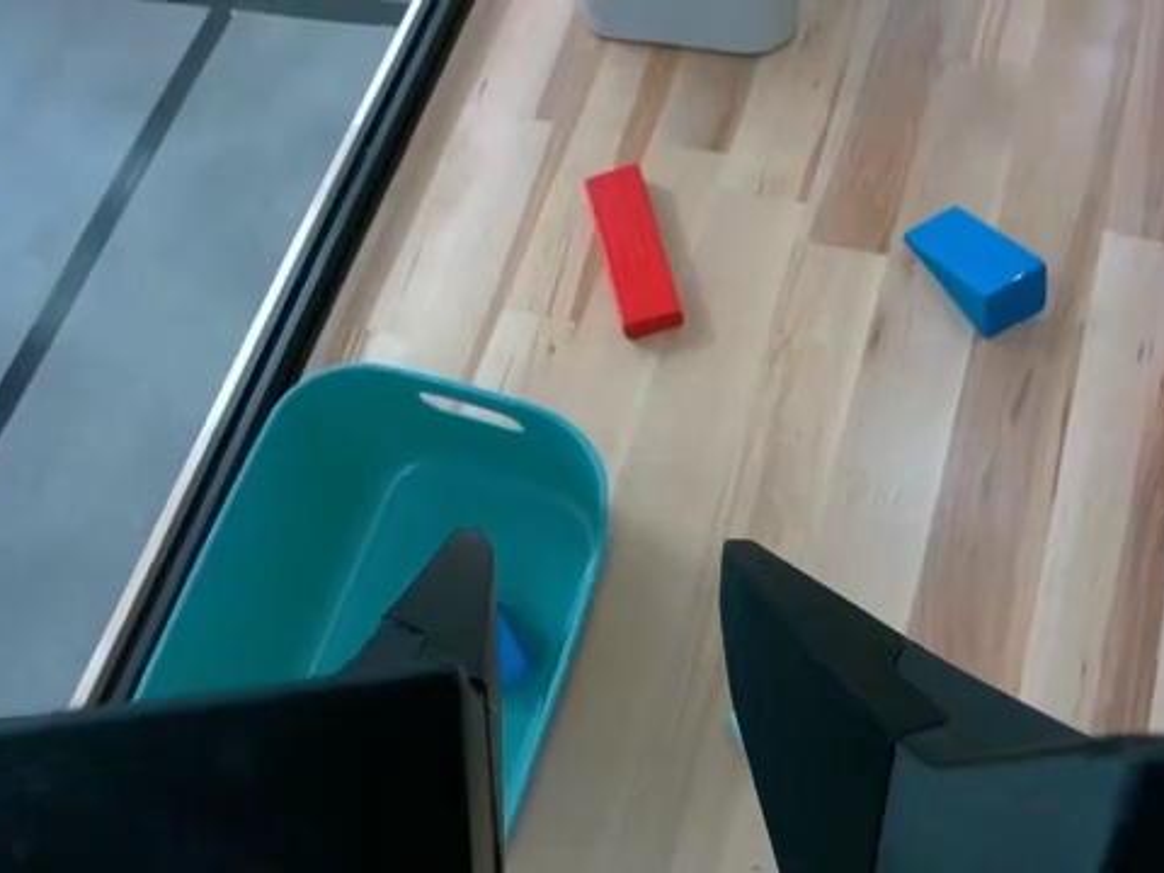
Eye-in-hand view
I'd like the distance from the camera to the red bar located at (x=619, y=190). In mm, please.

approximately 399 mm

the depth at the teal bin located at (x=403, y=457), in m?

approximately 0.375 m

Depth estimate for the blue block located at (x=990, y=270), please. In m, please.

approximately 0.338 m

